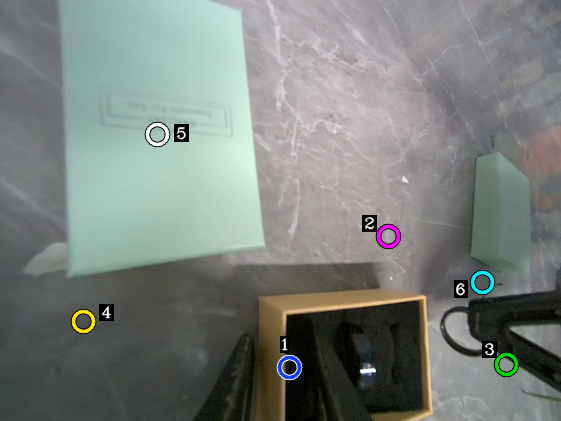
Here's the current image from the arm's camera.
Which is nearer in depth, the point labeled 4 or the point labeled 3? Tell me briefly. the point labeled 4
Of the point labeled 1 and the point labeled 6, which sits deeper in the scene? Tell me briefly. Farther: the point labeled 6
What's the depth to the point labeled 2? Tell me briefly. 5.4 inches.
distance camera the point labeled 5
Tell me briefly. Somewhere near 3.3 inches.
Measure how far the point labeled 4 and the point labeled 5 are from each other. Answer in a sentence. The distance is about 2.4 inches.
